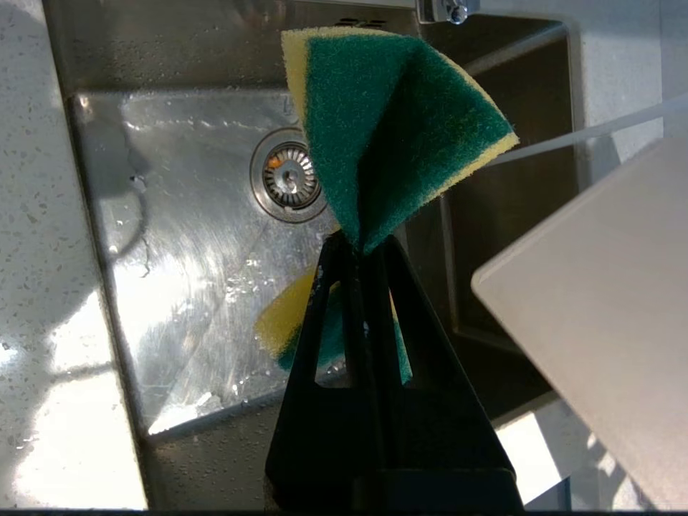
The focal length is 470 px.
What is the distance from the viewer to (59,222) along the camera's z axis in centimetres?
25.6

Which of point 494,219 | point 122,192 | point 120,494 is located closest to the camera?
point 120,494

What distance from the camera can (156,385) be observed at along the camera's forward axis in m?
0.474

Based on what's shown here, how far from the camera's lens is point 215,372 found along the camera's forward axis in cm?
50.9

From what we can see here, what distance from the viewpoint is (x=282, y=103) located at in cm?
54.2

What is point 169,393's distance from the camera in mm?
482

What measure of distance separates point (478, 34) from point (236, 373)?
1.444 ft

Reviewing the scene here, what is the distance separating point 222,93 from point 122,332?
0.273 meters

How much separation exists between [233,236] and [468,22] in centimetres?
31.6

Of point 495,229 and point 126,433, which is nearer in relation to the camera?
point 126,433

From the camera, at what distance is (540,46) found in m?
0.512

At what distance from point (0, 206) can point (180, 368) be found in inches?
11.34

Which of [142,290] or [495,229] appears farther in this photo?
[495,229]

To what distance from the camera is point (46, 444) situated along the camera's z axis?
0.840 feet

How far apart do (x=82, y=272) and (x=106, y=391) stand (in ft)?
0.240

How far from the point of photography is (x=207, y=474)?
0.428 meters

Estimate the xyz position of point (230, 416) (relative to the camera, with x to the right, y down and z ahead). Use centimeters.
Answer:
(-12.8, 17.8, 51.5)

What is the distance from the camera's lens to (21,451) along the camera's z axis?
250mm

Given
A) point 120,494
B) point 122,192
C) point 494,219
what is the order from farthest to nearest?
1. point 494,219
2. point 122,192
3. point 120,494

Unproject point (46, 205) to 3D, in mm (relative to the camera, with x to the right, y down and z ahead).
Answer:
(-167, -30, 252)

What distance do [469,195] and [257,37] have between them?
0.353m

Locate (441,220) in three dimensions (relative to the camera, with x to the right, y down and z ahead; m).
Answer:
(0.137, -0.053, 0.668)

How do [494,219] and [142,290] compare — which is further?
[494,219]
